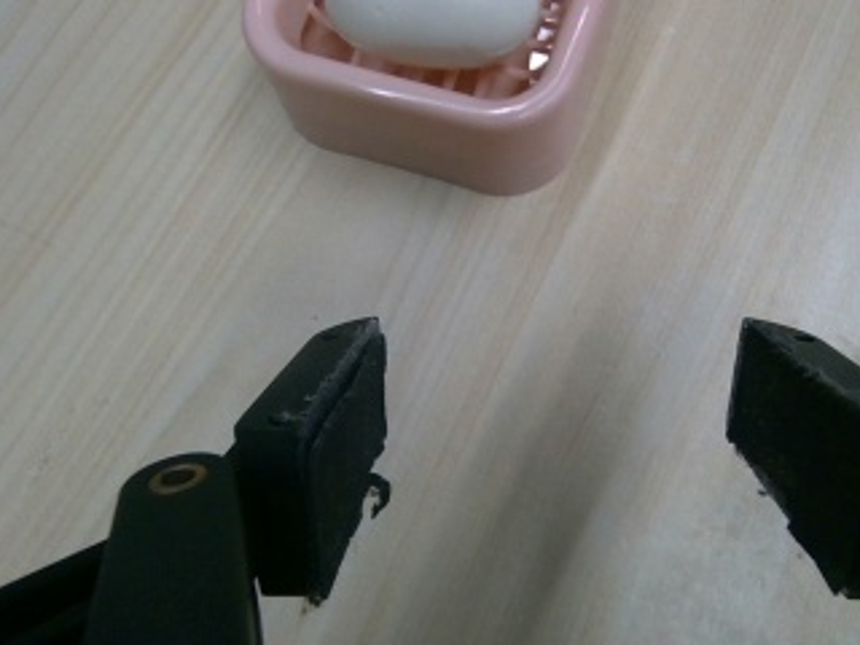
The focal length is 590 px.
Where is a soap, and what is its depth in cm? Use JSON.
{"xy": [428, 30], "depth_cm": 13.1}
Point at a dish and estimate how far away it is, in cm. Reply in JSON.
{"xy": [452, 127], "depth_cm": 13.7}
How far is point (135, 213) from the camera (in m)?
0.16
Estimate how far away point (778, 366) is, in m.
0.09
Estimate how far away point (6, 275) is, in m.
0.16
